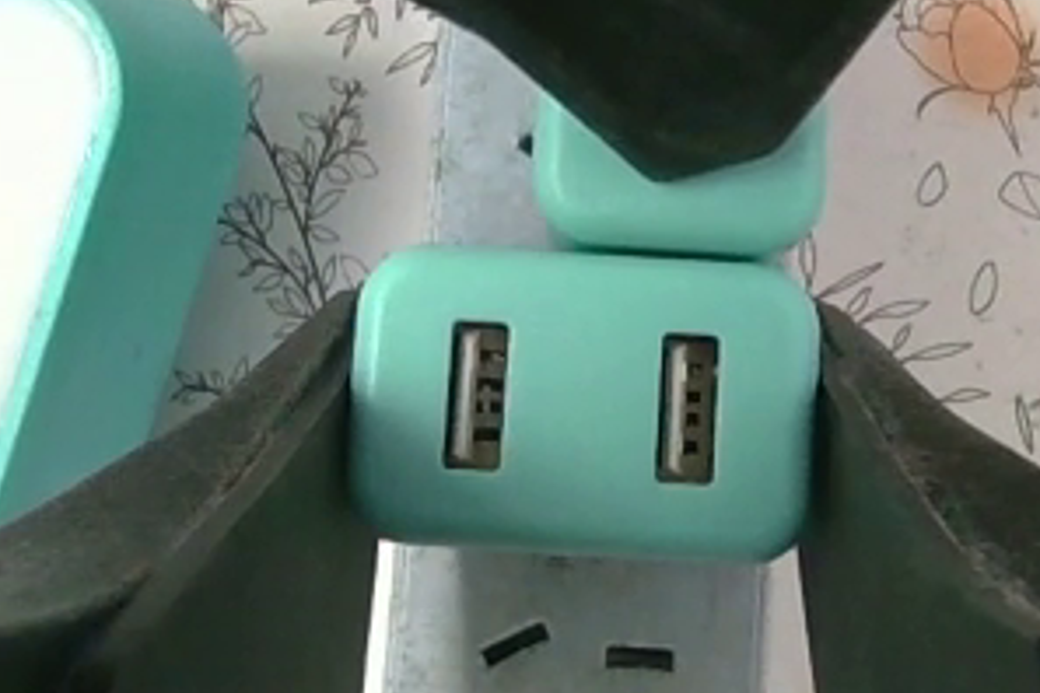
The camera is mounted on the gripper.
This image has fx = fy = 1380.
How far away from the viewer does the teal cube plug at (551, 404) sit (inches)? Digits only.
4.6
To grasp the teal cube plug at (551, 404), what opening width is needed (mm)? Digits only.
25
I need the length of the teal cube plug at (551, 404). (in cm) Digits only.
3.9
